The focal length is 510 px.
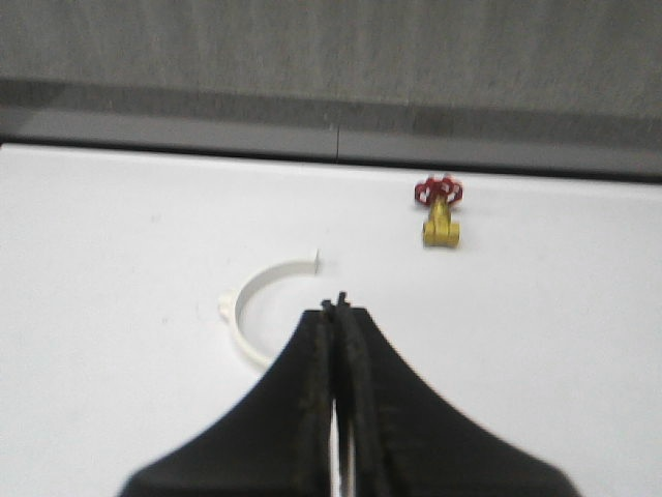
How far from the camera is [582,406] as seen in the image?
0.387 metres

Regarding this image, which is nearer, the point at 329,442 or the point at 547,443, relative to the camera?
the point at 329,442

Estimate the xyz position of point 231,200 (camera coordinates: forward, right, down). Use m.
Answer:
(0.566, -0.112, -0.028)

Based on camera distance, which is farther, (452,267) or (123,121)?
(123,121)

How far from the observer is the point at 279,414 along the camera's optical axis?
0.075 m

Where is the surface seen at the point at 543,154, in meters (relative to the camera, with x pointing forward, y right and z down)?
(0.584, 0.242, -0.081)

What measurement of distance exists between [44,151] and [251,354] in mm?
417

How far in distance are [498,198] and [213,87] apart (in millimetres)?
344

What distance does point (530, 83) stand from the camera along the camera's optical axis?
21.55 inches

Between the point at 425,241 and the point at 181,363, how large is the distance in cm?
25.8

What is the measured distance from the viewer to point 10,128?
25.06 inches

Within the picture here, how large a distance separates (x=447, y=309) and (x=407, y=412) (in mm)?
394

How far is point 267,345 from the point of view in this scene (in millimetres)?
426

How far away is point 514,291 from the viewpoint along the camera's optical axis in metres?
0.471

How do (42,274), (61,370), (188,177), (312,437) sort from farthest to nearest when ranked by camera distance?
(188,177) → (42,274) → (61,370) → (312,437)

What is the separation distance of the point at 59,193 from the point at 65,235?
0.077 metres

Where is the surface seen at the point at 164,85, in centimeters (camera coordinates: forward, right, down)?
(57.1, -18.7, -15.7)

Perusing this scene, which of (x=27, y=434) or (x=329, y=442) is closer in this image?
(x=329, y=442)

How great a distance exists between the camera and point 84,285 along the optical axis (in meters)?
0.471

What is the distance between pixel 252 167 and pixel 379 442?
0.563 metres

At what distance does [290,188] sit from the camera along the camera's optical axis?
583 millimetres

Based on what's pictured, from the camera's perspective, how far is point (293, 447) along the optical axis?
6.5 cm

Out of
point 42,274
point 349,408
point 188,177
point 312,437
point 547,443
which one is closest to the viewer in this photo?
point 312,437
